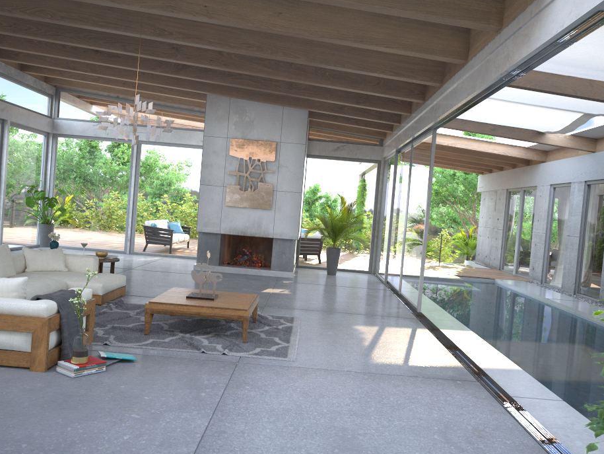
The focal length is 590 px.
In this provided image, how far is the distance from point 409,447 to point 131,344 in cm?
297

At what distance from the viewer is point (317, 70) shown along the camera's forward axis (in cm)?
868

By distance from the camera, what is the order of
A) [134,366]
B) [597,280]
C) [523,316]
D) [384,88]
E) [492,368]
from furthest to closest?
[597,280] → [523,316] → [384,88] → [492,368] → [134,366]

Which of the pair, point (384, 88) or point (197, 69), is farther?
point (197, 69)

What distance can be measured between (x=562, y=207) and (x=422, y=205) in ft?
20.8

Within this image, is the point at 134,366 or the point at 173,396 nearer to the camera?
the point at 173,396

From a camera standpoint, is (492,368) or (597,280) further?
(597,280)

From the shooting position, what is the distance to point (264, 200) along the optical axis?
11.7 m

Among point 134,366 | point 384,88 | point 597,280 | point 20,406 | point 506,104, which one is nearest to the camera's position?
point 20,406

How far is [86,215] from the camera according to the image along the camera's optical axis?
13934 millimetres

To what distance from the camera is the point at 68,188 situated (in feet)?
45.7

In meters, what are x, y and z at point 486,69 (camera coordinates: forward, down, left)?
(5.62, -1.52, -1.78)

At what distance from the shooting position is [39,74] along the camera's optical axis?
12.2 m

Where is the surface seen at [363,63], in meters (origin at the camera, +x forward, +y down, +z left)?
(7.49, -2.09, -0.79)

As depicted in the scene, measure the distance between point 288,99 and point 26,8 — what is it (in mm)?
4793

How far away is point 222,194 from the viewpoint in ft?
38.5

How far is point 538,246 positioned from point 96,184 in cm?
1100

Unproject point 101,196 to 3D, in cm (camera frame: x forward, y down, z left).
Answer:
(1392, -72, 474)

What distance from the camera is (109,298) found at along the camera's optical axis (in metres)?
7.54

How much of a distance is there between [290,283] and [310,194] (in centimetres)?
345

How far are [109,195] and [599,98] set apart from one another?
1049 centimetres

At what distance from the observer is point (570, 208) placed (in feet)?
43.2

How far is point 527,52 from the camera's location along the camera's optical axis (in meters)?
4.52
